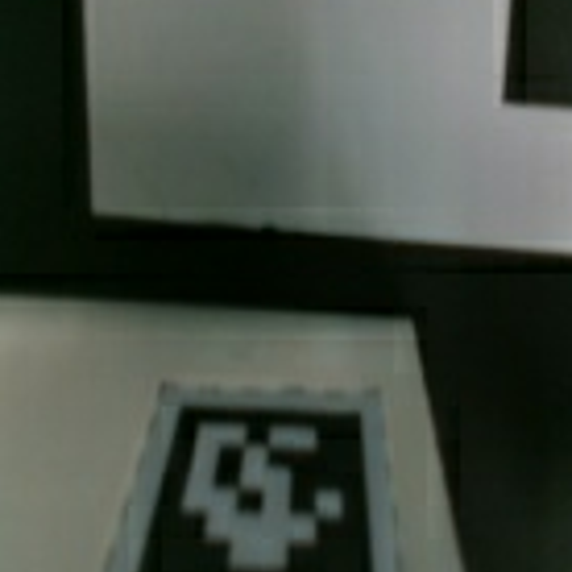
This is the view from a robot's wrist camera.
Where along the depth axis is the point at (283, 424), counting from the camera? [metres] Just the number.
0.070
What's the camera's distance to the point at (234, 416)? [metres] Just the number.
0.071
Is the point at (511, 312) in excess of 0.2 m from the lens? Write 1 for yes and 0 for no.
0
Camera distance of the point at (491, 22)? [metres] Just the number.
0.080
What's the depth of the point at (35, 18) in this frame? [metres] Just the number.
0.084
